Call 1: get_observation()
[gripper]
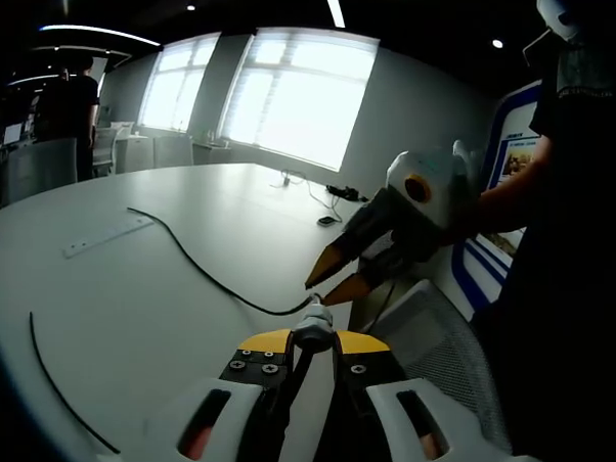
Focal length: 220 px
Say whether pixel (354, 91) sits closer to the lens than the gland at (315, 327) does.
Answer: no
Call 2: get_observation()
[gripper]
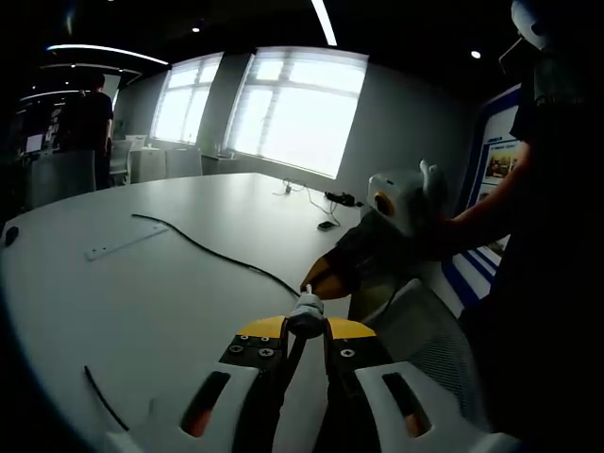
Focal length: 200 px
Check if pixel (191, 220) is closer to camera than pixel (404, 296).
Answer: no
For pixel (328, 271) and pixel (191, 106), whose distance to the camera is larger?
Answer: pixel (191, 106)
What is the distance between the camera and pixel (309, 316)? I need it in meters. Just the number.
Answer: 0.10
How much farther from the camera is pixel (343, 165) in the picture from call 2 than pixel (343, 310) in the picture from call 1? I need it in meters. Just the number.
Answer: 1.82
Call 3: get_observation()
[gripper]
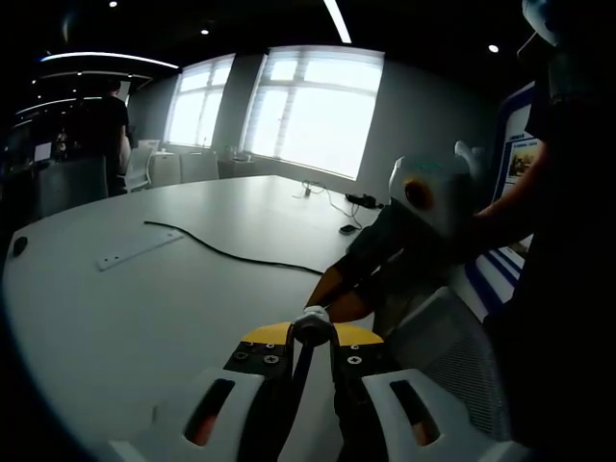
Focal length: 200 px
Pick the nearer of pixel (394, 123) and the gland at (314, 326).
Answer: gland at (314, 326)
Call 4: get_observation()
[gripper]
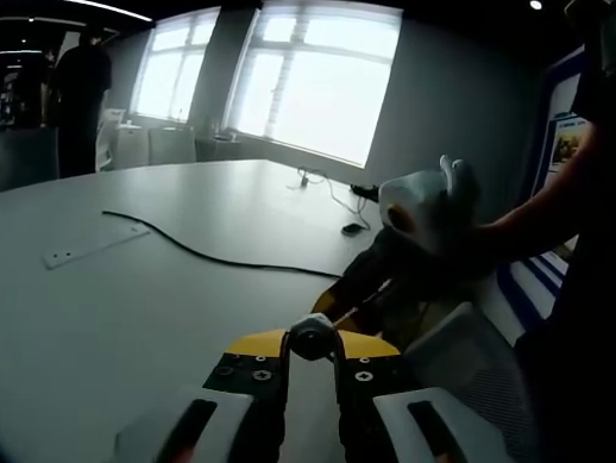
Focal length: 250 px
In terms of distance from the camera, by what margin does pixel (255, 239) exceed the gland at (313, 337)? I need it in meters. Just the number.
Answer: 0.56
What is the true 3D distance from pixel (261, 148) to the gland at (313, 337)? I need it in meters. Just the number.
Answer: 2.75
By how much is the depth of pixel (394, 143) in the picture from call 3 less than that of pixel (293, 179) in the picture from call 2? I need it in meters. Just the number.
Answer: 0.51
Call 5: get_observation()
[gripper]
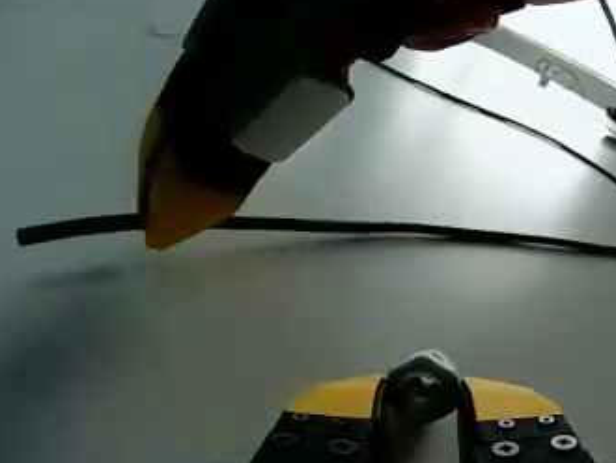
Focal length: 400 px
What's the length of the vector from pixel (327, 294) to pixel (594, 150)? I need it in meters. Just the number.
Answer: 0.67
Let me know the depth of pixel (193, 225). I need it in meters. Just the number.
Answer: 0.13
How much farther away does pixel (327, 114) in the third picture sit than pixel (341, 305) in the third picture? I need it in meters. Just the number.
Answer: 2.06
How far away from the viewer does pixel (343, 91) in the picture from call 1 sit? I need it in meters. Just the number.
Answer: 2.08
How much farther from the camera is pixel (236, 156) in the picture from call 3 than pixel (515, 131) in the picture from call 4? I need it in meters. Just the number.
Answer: 1.12
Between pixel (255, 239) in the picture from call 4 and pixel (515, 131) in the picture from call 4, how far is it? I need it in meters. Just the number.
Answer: 2.42
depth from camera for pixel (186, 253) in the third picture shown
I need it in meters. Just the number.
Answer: 0.47
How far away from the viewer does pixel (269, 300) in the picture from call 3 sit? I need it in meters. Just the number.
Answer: 0.40
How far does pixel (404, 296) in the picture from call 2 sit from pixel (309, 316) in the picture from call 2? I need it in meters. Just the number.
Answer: 0.30
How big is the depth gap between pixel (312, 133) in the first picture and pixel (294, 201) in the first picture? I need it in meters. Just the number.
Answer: 1.19
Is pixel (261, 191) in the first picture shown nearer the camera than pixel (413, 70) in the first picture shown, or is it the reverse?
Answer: pixel (261, 191) in the first picture shown
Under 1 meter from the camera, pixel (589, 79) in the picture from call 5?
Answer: no
